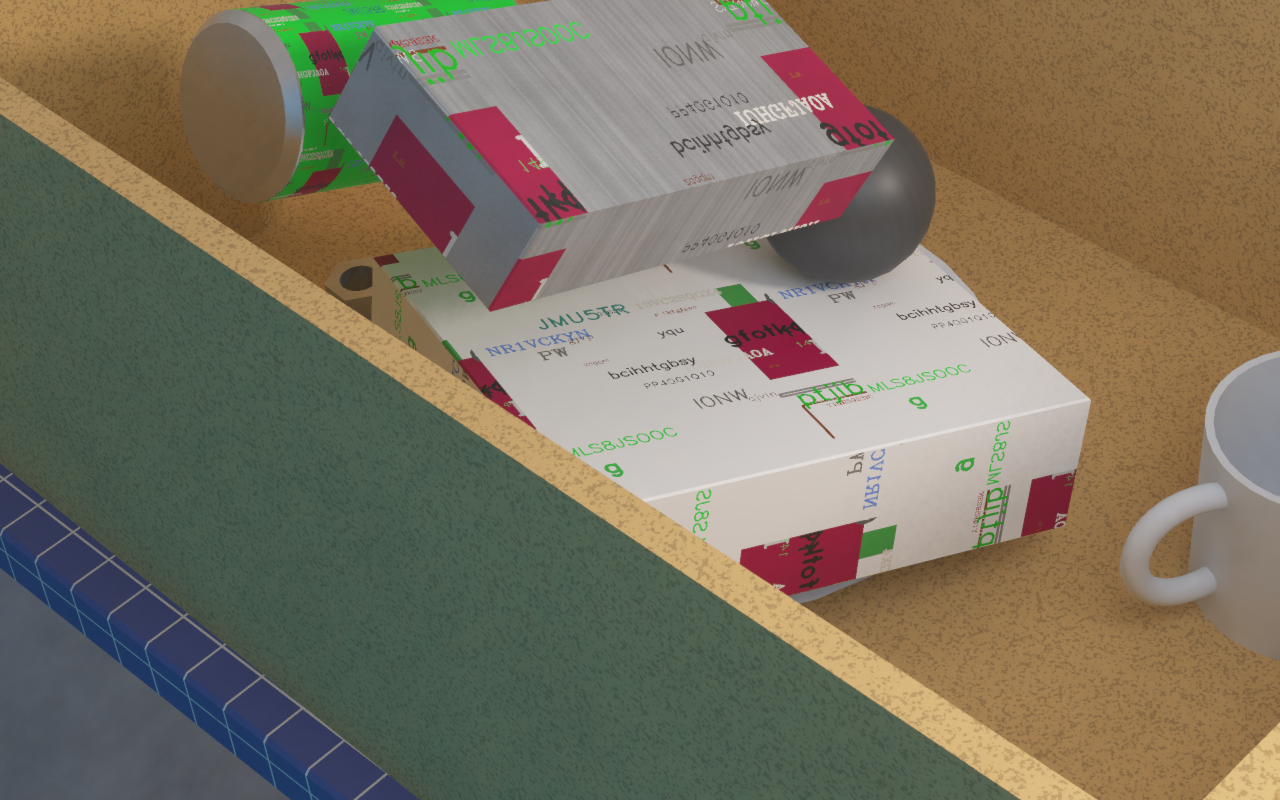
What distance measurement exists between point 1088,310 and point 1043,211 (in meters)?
0.062

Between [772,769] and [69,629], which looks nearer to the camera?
[772,769]

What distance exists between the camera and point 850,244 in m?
0.922

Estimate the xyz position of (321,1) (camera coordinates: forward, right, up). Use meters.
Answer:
(0.891, -0.111, 0.139)

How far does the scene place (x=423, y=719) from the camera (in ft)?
2.806

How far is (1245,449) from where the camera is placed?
94.4 centimetres

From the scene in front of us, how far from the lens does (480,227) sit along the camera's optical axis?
0.779 meters

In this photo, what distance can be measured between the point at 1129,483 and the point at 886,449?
0.507 ft

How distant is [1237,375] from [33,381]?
44.1 cm

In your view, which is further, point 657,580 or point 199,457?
point 199,457

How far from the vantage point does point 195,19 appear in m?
1.047

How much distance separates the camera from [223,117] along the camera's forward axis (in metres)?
0.877

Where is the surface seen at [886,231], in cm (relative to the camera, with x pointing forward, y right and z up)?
(92.2, 8.9, 6.1)

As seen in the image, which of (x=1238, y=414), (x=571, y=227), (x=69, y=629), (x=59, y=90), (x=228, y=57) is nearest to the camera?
(x=571, y=227)

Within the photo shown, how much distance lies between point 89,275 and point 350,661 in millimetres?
157

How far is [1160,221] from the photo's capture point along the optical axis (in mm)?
1049

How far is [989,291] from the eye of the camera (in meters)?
1.069

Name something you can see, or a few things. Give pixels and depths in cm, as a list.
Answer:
- box (603, 136): 80.8 cm
